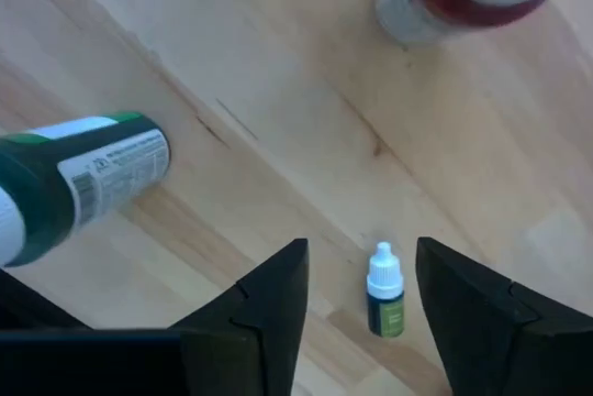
### In a depth map where nearer surfaces are rendered brighter, which of the tiny white-capped dropper bottle located at (384,292) or the green bottle located at (68,183) would appear brighter?
The green bottle

### Suppose the robot spins its wrist half a turn around the camera's viewing axis. Would the tiny white-capped dropper bottle located at (384,292) then appear right or left of the green bottle located at (68,183)?
Left

### In the camera's view, should the gripper head right or left to get from the green bottle located at (68,183) to the tiny white-capped dropper bottle located at (384,292)?
Right

